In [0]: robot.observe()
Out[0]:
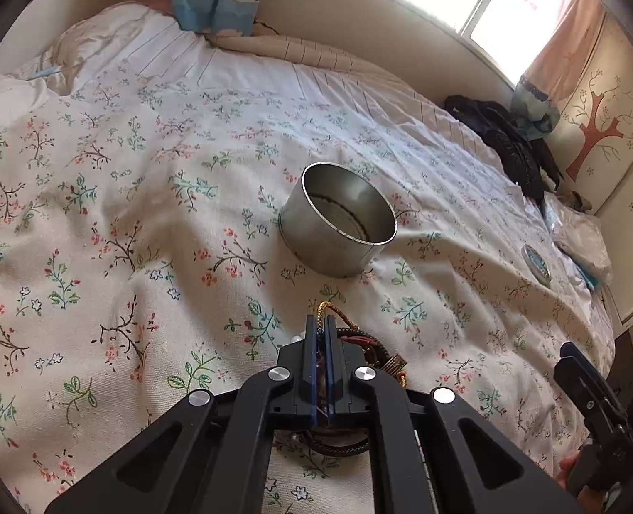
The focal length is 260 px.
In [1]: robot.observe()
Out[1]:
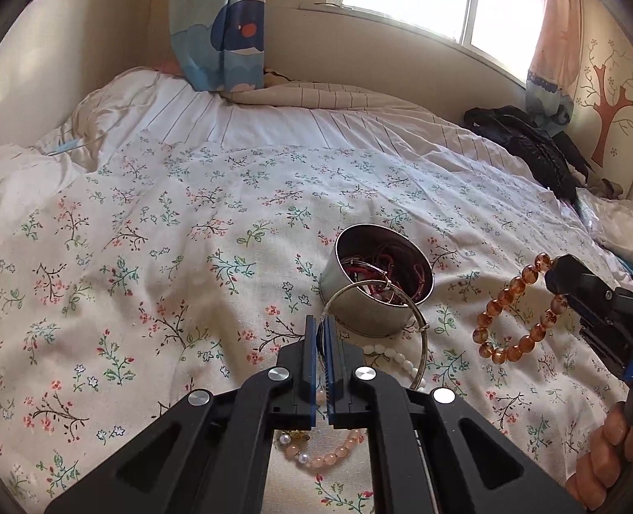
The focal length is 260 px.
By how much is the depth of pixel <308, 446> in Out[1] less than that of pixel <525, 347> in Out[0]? 11.2 cm
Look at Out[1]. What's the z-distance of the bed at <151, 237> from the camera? 24.7 cm
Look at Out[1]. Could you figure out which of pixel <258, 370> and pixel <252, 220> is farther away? pixel <252, 220>
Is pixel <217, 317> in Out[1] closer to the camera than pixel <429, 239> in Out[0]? yes
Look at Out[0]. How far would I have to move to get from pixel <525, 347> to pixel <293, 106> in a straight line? 55.8 cm
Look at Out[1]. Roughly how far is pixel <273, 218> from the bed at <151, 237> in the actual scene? 14.6 cm
